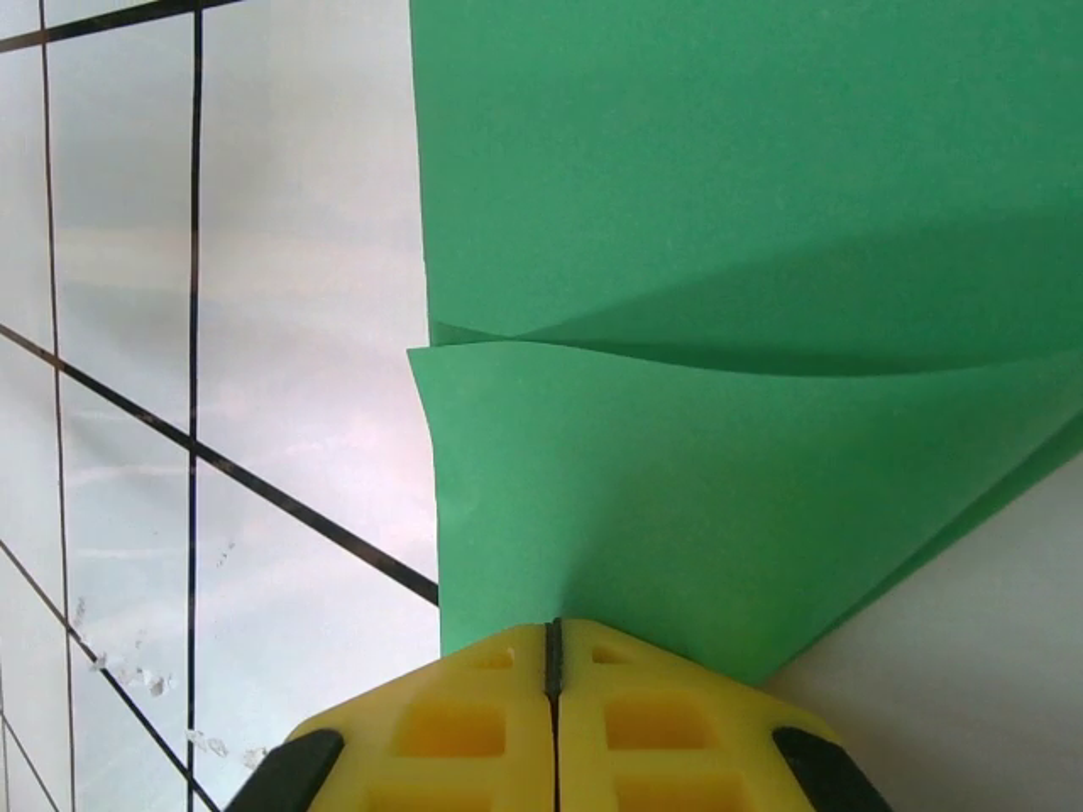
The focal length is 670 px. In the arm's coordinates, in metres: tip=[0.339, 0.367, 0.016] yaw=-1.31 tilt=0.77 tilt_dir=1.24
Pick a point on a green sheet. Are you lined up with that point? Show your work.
Green sheet: pixel (753, 249)
Spot straight below the gripper: (565, 654)
Offset right in the image: about 0.029 m
Offset up in the image: about 0.053 m
Image right, in the arm's axes = (cos(yaw), sin(yaw)) = (cos(-1.31), sin(-1.31)) = (0.258, -0.966)
Image up, in the arm's axes = (-sin(yaw), cos(yaw)) = (0.966, 0.258)
Move = offset right * image right + offset up * image up = 0.029 * (0.258, -0.966) + 0.053 * (0.966, 0.258) = (0.059, -0.014) m
Target = tip + move = (0.339, 0.367) + (0.059, -0.014) = (0.398, 0.353) m
Distance to move = sqrt(0.059^2 + (-0.014)^2) = 0.061 m
Lined up (within 0.02 m)? 0.061 >= 0.02, so no
